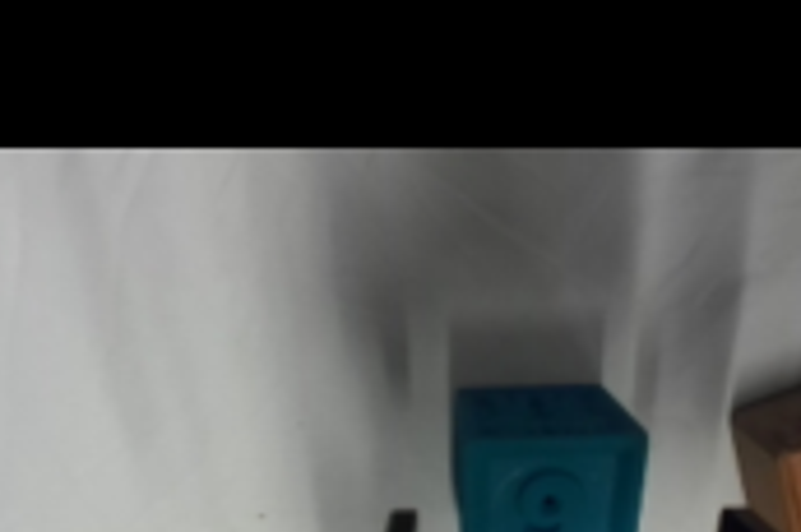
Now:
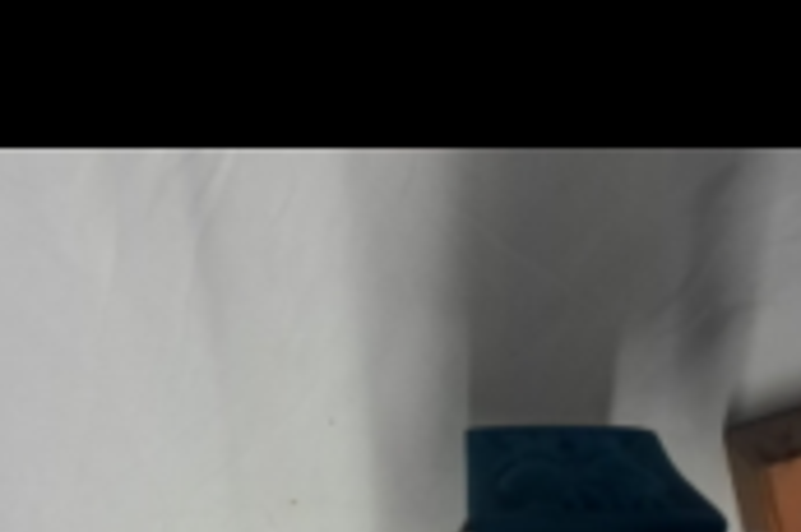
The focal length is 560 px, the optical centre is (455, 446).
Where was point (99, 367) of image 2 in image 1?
[10, 374]
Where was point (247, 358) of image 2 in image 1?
[193, 356]
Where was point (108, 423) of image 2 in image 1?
[29, 439]
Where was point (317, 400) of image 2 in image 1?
[280, 400]
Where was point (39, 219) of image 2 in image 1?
out of view
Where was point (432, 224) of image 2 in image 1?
[405, 191]
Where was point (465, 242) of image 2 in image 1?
[444, 212]
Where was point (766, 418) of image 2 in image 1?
[775, 398]
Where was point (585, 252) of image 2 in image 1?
[582, 220]
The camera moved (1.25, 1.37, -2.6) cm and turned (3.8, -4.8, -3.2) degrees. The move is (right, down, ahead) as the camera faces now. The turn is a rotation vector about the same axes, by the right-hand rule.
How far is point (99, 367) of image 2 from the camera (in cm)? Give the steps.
Same point in image 1: (10, 374)
Lens distortion: small
Corrected for the turn = (10, 374) rotated by (-3.8, 4.8, 3.2) degrees = (88, 393)
Disparity in y = 393 - 367 = 26 px
Pixels from centre = 393 - 446 = -53 px
Depth = (focal length * move down - pixels from centre * move ahead) / disparity = (560 * 1.37 - (-53) * (-2.6)) / 26 = (767.2 - 137.8) / 26 = 629.4 / 26 = 24.2 cm
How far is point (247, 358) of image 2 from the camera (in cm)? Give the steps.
Same point in image 1: (193, 356)
Lens distortion: small
Corrected for the turn = (193, 356) rotated by (-3.8, 4.8, 3.2) degrees = (254, 384)
Disparity in y = 384 - 358 = 26 px
Pixels from centre = 384 - 446 = -62 px
Depth = (focal length * move down - pixels from centre * move ahead) / disparity = (560 * 1.37 - (-62) * (-2.6)) / 26 = (767.2 - 161.2) / 26 = 606 / 26 = 23.3 cm
